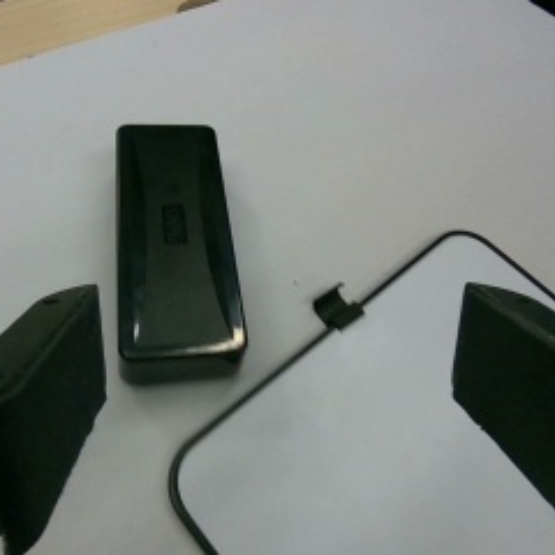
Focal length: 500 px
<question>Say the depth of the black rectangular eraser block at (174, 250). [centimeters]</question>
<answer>21.3 cm</answer>
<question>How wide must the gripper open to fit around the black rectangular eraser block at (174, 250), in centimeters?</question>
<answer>4.8 cm</answer>
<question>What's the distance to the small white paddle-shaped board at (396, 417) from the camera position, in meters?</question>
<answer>0.211 m</answer>
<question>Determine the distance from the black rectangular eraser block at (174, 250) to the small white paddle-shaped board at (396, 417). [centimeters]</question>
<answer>11.7 cm</answer>
